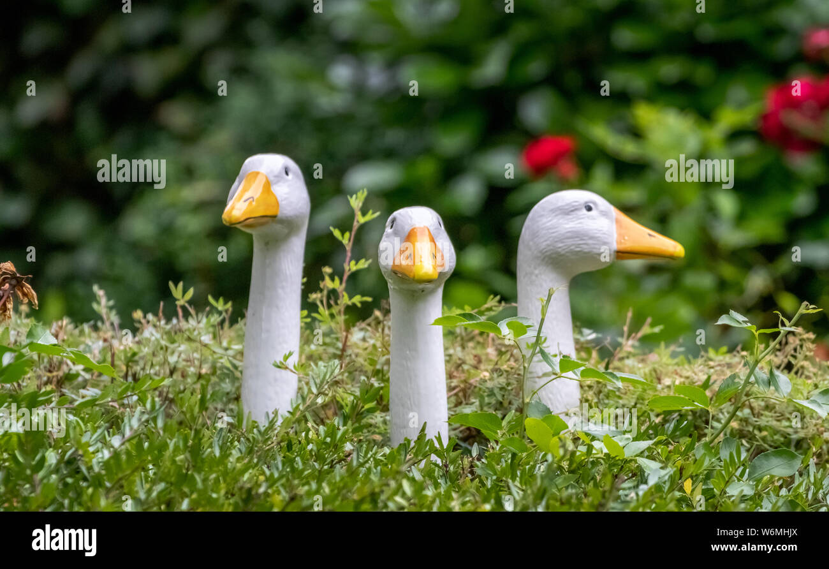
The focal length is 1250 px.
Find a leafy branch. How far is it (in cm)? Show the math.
Location: (337, 284)
Edge pixels: (340, 367), (359, 190)
Apparent size = √((359 - 340)² + (367 - 190)²) = 178 px
Real size ≈ 16.0 cm
Distance from the camera = focal length × real size / apparent size = 1250 × 16.0 / 178 = 112.4 cm
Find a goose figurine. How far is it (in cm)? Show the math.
Location: (271, 276)
Edge pixels: (266, 420), (271, 154)
Apparent size = √((271 - 266)² + (420 - 154)²) = 266 px
Real size ≈ 22.2 cm
Distance from the camera = focal length × real size / apparent size = 1250 × 22.2 / 266 = 104.3 cm
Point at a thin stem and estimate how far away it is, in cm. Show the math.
Location: (530, 358)
Edge pixels: (521, 435), (550, 289)
Apparent size = √((550 - 521)² + (435 - 289)²) = 149 px
Real size ≈ 11.4 cm
Distance from the camera = focal length × real size / apparent size = 1250 × 11.4 / 149 = 95.6 cm
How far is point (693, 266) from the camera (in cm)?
163.0
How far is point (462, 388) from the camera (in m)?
1.112
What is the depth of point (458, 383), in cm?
111.7
